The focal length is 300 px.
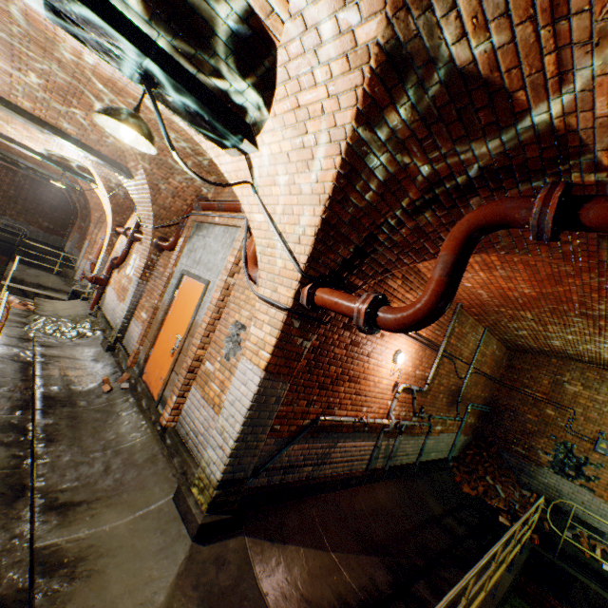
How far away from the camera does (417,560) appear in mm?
4738

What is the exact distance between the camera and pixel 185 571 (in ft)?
9.52

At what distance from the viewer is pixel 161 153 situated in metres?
5.45

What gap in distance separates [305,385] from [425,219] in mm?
2499

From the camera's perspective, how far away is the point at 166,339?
5.51 meters

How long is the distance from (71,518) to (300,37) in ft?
15.5

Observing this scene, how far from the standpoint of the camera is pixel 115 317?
8.28m

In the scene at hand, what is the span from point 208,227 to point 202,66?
3511 millimetres

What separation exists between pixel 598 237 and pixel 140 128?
4.25 metres

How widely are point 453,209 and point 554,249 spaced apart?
1465mm

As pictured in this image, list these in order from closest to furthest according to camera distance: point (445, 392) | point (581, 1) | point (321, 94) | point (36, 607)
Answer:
point (581, 1), point (321, 94), point (36, 607), point (445, 392)

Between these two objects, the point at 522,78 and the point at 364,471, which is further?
the point at 364,471

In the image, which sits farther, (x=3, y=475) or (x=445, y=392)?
(x=445, y=392)

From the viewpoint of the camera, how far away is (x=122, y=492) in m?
3.61

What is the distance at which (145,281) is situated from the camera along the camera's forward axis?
23.8 feet

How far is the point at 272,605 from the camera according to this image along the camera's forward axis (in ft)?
10.1

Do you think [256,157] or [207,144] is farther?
[207,144]

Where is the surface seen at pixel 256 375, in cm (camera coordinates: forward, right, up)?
(332, -51, -78)

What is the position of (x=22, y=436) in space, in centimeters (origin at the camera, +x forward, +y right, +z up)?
(413, -383, -180)

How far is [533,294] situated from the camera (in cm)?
509

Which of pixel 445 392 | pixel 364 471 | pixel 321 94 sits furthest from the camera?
pixel 445 392

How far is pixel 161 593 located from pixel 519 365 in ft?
37.1

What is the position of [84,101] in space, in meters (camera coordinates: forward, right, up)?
(4.68, -3.39, 3.12)
